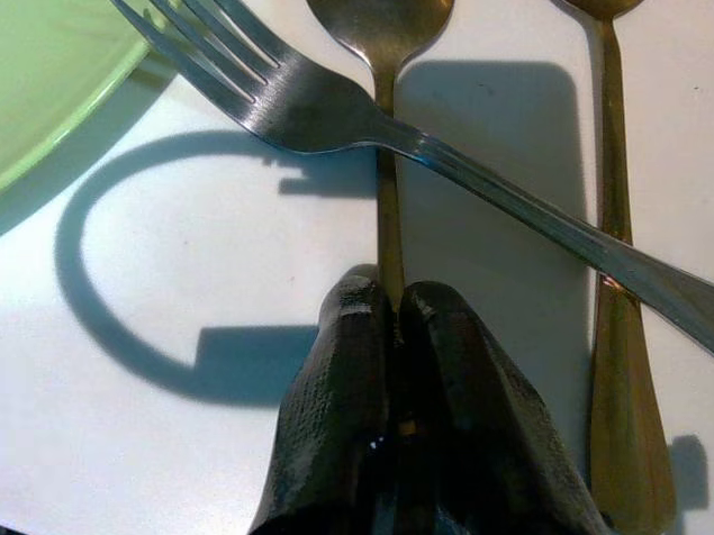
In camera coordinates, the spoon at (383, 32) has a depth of 4.7 inches.
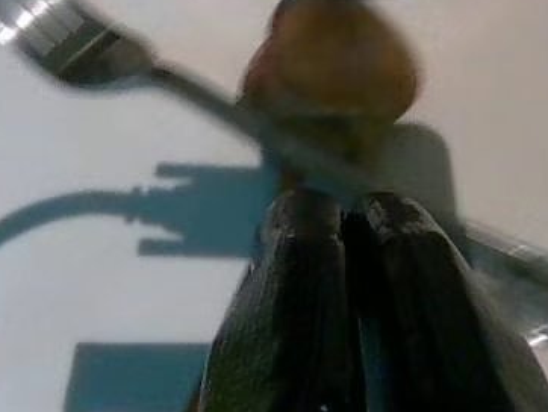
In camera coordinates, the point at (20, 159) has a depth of 6.1 inches.
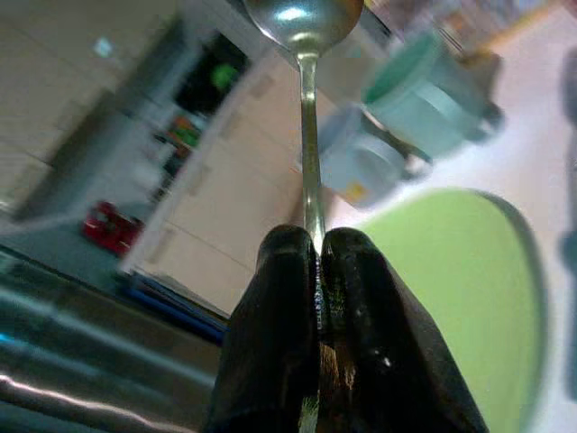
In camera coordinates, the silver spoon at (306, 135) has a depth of 5.0 inches.
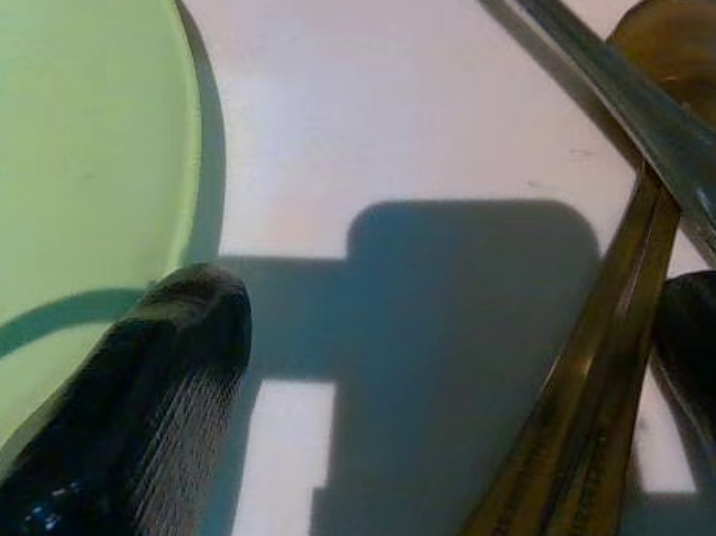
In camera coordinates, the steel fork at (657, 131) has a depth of 4.5 inches.
